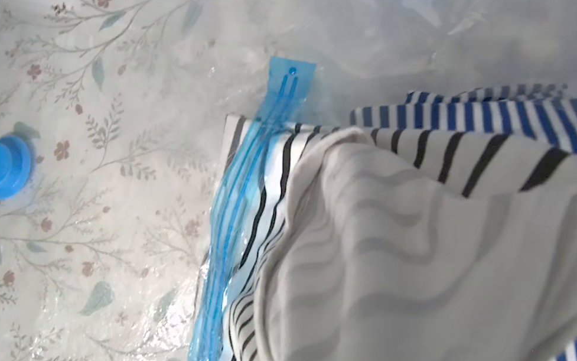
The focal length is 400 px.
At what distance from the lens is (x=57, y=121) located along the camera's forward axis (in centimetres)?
37.1

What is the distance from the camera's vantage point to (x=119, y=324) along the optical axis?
0.321 meters

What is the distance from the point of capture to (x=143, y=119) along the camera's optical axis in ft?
1.135

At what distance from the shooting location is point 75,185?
1.164 feet

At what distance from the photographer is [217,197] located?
29.9 cm

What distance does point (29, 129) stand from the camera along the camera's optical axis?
37.8 centimetres

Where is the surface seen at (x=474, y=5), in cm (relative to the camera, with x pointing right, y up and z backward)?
(13.5, 11.8, -28.0)

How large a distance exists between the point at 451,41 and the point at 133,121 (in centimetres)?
26.1

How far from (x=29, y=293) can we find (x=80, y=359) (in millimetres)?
71

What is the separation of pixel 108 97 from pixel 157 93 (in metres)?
0.048

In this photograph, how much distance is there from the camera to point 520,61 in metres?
0.264

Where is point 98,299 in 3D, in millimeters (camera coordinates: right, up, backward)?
(-150, -89, -330)

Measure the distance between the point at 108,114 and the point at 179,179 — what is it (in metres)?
0.089

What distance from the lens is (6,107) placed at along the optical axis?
39.0 cm

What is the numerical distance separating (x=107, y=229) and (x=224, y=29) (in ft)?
0.592

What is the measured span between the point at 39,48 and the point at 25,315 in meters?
0.222

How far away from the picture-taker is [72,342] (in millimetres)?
330

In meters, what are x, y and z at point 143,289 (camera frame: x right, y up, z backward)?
(-0.112, -0.080, -0.320)
